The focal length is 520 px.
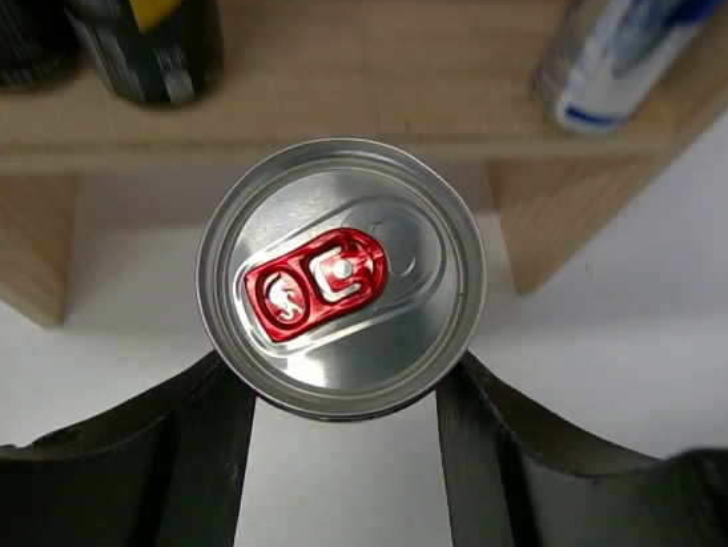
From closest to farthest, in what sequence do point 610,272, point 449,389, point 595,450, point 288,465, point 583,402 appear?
point 595,450 < point 449,389 < point 288,465 < point 583,402 < point 610,272

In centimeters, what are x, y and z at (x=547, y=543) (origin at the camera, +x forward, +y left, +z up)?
(5.9, -2.1, -3.1)

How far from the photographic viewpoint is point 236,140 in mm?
228

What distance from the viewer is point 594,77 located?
0.727 feet

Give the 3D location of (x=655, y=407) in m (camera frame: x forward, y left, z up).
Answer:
(0.422, -0.241, -0.111)

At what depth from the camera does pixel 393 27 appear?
0.267 meters

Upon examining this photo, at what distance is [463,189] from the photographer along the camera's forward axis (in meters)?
0.488

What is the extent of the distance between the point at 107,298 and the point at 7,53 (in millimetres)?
241

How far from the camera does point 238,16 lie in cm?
25.8

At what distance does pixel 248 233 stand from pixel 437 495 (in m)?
0.338

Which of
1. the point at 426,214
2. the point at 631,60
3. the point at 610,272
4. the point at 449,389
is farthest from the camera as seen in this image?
the point at 610,272

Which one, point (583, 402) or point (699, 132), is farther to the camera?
point (583, 402)

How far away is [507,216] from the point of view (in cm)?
46.2

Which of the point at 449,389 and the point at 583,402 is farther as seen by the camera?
the point at 583,402

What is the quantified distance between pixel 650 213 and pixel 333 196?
0.498 meters

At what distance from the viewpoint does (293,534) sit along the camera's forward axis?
0.356 m

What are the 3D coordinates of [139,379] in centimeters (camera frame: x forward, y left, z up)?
(38.7, 16.8, -8.0)

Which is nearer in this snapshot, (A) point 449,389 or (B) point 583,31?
(A) point 449,389

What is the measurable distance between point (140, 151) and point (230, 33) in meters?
0.077

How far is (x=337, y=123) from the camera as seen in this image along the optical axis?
238mm

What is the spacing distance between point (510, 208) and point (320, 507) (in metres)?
0.288

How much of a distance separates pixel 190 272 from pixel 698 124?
1.175 feet

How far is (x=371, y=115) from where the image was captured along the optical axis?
24.2cm
